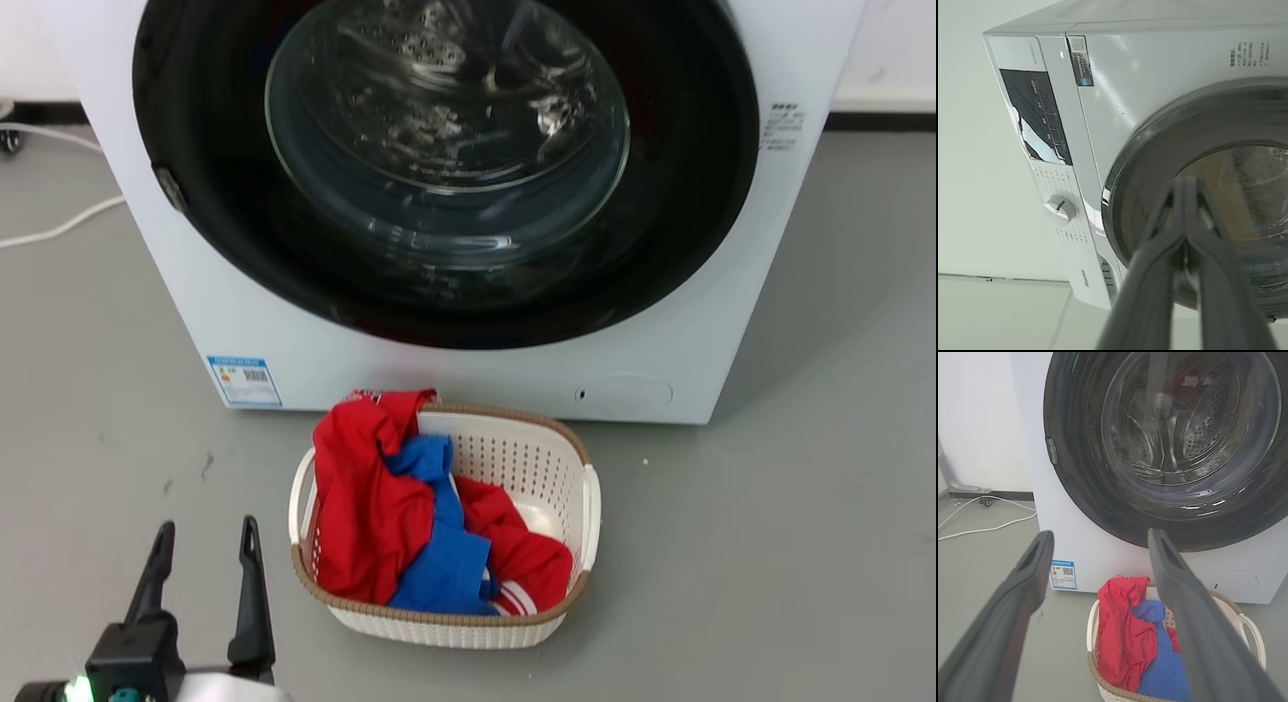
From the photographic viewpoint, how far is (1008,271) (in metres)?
1.767

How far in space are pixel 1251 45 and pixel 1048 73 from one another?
273 millimetres

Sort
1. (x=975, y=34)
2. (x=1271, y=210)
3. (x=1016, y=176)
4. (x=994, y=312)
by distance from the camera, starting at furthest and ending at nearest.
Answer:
1. (x=994, y=312)
2. (x=1016, y=176)
3. (x=975, y=34)
4. (x=1271, y=210)

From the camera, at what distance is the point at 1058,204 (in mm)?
618

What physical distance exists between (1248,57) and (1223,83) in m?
0.042

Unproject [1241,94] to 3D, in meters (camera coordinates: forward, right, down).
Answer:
(0.371, 0.146, -0.094)

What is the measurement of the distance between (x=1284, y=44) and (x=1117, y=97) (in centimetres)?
22.2

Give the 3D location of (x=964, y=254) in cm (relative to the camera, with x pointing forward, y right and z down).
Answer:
(175.6, -68.8, 37.5)

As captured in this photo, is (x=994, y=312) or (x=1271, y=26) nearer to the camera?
(x=1271, y=26)

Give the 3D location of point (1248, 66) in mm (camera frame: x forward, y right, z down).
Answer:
(387, 163, -133)

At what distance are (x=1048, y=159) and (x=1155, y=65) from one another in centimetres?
25.3

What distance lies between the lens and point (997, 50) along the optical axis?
1.647ft

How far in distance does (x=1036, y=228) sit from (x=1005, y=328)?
1.593 feet

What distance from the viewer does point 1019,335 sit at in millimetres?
1581

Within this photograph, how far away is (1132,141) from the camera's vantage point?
0.453 metres

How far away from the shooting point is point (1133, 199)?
20.45 inches

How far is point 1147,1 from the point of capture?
596mm

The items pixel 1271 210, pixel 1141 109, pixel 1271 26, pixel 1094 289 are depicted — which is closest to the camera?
pixel 1271 26

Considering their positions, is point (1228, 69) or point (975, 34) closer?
point (1228, 69)

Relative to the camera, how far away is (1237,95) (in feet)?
1.221

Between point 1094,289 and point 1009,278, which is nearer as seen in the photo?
point 1094,289

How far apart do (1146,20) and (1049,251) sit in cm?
136.4

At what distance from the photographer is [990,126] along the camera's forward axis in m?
1.267
